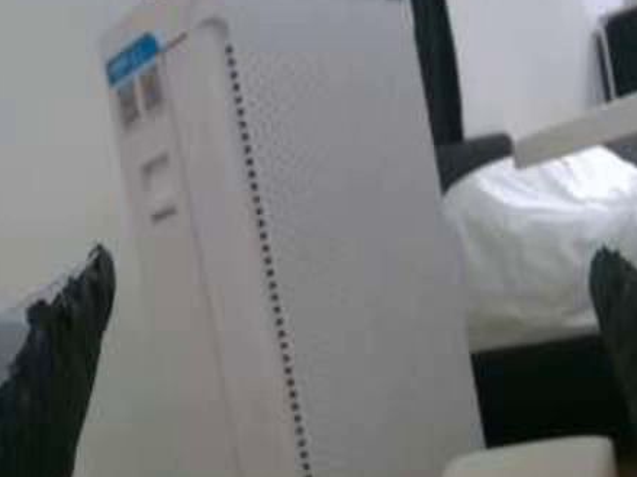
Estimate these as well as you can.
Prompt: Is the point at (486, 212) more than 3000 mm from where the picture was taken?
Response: No.

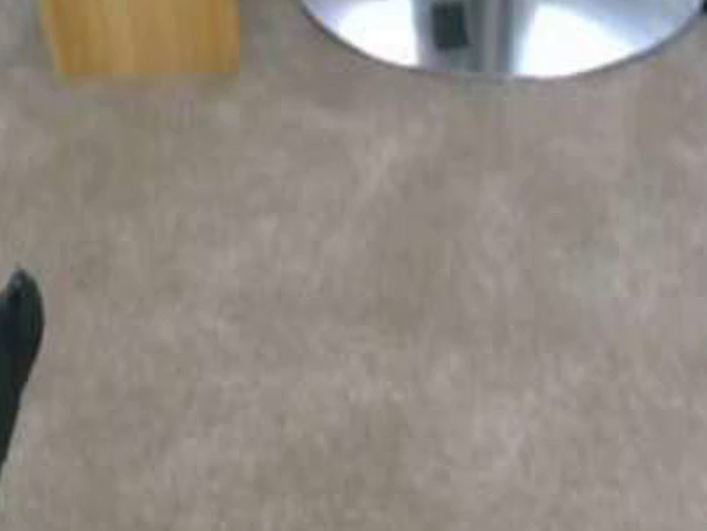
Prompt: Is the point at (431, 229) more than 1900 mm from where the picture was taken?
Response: No.

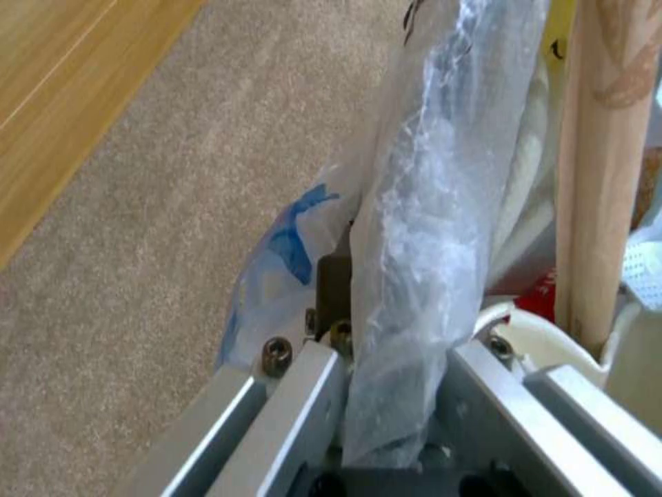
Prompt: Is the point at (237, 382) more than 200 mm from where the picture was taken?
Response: No.

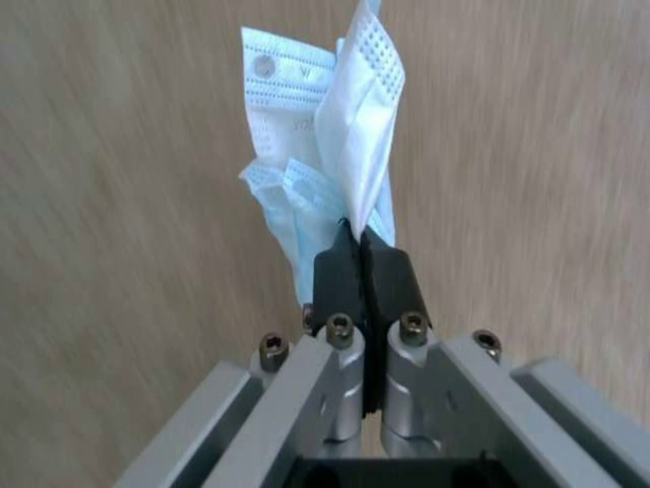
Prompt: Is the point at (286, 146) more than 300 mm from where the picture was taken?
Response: No.

